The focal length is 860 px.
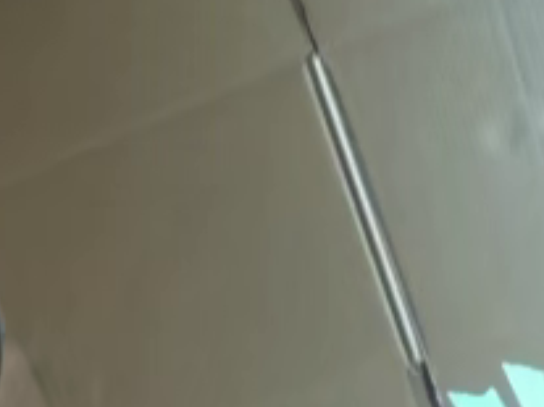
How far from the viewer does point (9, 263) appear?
0.984m

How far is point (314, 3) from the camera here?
96.1 cm

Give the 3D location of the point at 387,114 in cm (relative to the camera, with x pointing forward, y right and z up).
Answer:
(98.9, 11.8, 9.4)

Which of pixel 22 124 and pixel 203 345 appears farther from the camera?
pixel 203 345

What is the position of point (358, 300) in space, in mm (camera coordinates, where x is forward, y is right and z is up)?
(1024, 95, -114)

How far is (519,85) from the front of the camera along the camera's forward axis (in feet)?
3.266

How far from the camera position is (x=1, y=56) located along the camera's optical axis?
37.04 inches

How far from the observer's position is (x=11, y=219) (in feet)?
3.200

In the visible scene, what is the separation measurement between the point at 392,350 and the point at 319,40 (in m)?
0.365

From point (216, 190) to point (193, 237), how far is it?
6.1 cm

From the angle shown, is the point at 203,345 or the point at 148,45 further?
the point at 203,345

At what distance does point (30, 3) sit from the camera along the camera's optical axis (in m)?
0.934

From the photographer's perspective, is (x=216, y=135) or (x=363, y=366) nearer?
(x=216, y=135)

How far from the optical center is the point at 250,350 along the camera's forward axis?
1025mm

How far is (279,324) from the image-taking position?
1021mm

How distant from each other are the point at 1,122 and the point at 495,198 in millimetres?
558

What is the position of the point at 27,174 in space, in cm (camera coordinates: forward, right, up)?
(96.7, -28.3, 3.5)

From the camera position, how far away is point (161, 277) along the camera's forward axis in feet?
3.282

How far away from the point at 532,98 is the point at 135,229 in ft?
1.470

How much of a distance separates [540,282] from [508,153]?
15.3cm

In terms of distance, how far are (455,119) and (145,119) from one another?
33.5cm
